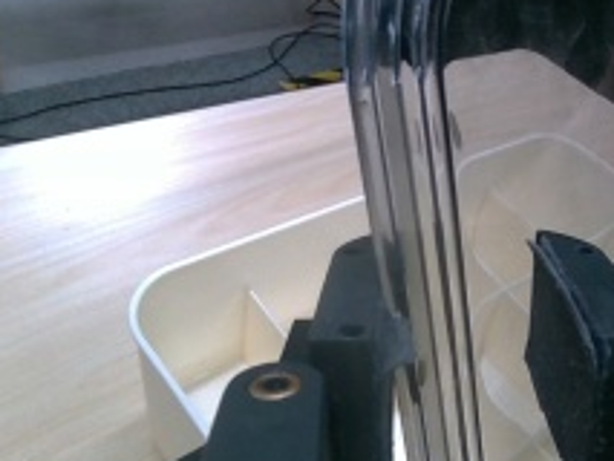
What's the depth of point (255, 122) in this frame, in cm?

Maybe 46.9cm.

What's the depth of point (353, 410) in this frame, in cm?

Maybe 8.0cm.

What's the depth of point (76, 456) in this frame, in cm?

Maybe 27.2cm.

What's the depth of point (341, 105) in this frame, in cm?

Maybe 50.5cm.

What's the depth of point (191, 18) in this frame, in cm?

Maybe 185.6cm.

